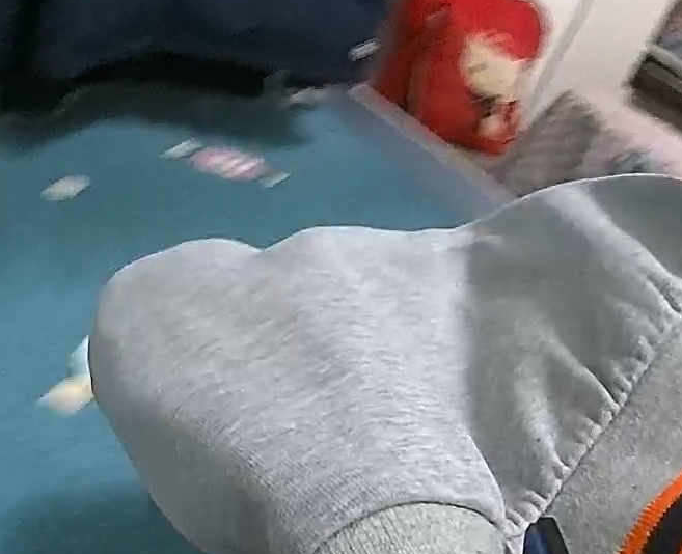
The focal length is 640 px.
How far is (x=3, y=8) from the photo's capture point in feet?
1.98

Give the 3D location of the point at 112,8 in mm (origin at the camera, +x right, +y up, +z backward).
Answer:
(-269, 317, -663)

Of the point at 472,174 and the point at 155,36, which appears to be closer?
the point at 155,36

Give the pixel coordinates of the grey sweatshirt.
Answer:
[432, 344]

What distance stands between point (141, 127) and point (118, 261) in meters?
0.34

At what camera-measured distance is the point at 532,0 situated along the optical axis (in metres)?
1.42

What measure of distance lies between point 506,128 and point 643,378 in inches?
51.32

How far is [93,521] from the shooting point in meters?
0.40

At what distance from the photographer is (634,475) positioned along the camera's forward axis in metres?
0.13

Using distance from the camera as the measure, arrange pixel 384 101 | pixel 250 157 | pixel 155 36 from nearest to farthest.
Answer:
pixel 155 36 < pixel 250 157 < pixel 384 101

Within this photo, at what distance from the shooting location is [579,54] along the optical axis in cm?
167.4

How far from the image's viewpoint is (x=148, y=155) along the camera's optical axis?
2.781ft

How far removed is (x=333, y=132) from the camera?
110.1cm

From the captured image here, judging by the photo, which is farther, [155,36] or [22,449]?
[155,36]

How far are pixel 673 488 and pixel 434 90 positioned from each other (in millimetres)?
1234

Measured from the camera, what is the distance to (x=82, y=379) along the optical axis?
503 millimetres

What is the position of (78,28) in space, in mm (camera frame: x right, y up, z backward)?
(-300, 288, -641)

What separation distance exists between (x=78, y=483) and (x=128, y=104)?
0.70 meters
